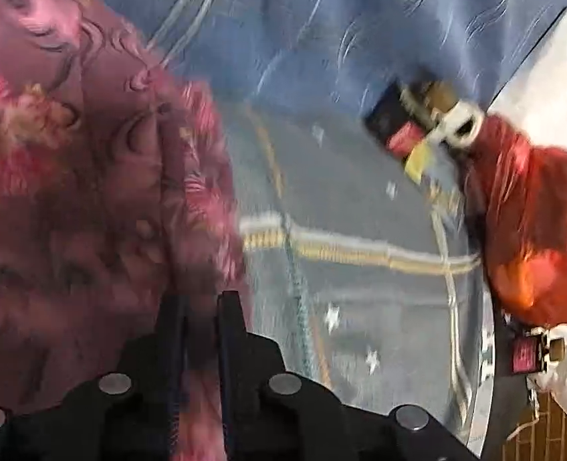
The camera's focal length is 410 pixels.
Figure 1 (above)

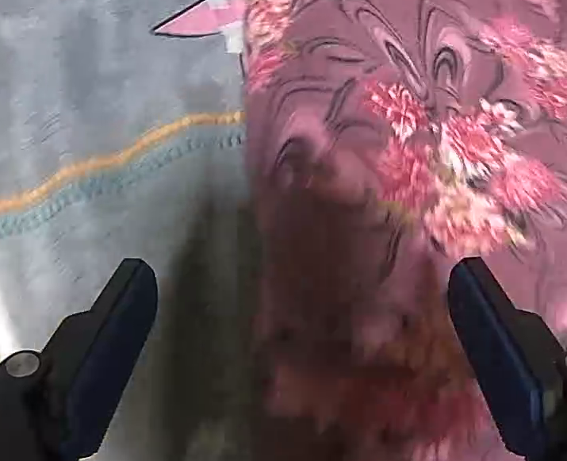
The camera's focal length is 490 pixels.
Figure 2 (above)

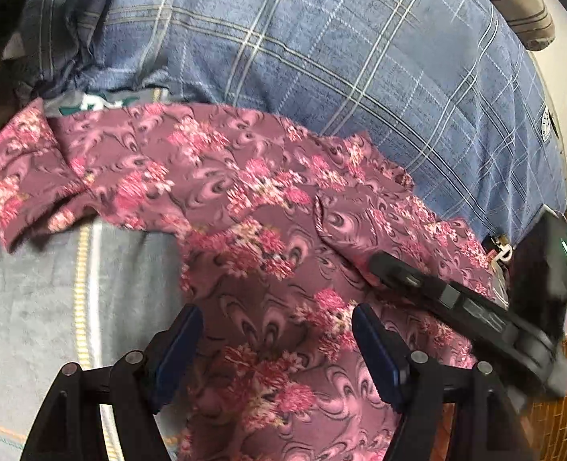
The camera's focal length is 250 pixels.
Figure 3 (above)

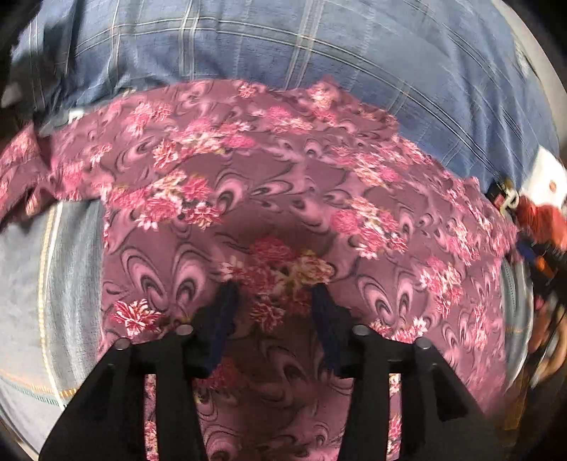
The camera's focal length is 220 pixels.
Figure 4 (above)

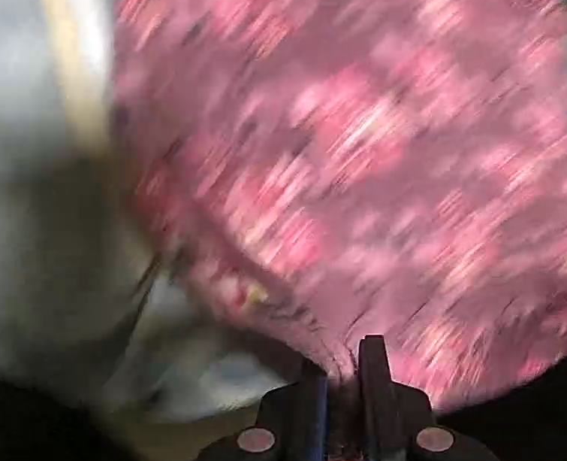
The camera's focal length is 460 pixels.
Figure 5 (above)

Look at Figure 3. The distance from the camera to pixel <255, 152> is 0.220 meters.
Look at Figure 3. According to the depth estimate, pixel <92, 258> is 0.122 meters from the camera.
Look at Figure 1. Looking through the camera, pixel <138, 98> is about 0.156 meters away.
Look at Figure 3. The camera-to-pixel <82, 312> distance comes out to 0.104 meters.
